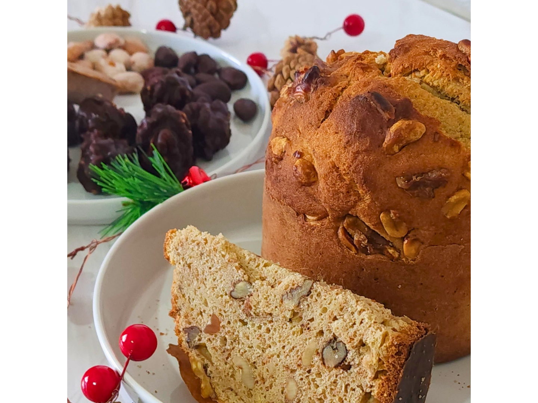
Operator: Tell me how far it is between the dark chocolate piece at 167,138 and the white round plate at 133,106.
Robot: 0.093 meters
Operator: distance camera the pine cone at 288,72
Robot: 0.577 meters
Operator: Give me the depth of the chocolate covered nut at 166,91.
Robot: 0.551 meters
